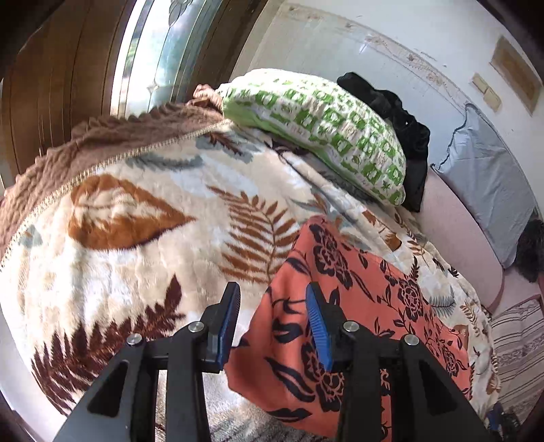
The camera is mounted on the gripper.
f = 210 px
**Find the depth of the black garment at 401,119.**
I'd estimate 18 inches.

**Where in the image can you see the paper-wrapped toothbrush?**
I don't see any paper-wrapped toothbrush in this image.

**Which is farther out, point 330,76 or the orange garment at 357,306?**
The farther one is point 330,76.

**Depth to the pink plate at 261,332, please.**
I can't answer that: there isn't a pink plate in the photo.

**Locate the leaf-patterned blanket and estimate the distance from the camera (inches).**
136,238, 7 inches

